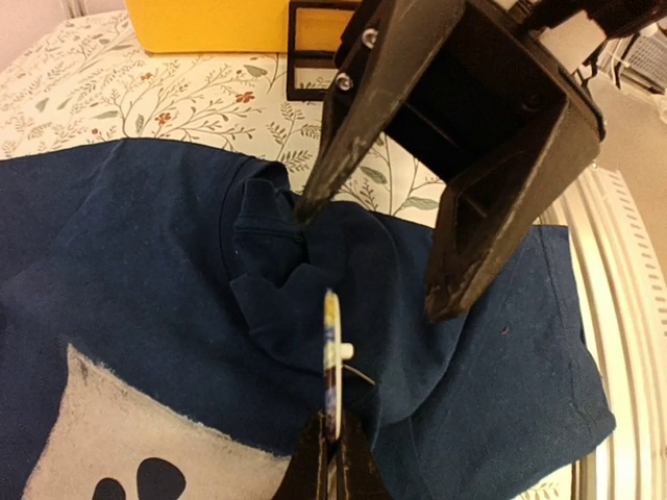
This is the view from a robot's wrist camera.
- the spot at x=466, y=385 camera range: 171 mm.
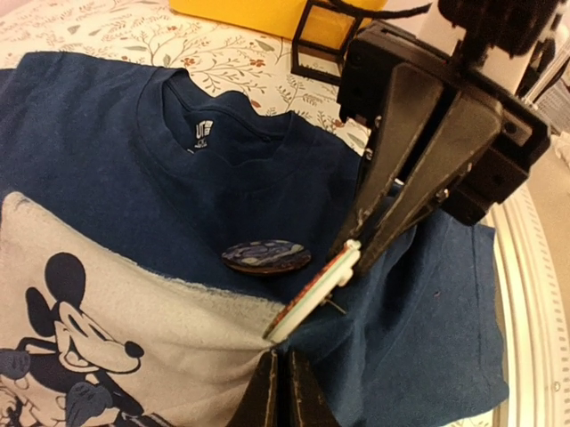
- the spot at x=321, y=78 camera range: 315 mm.
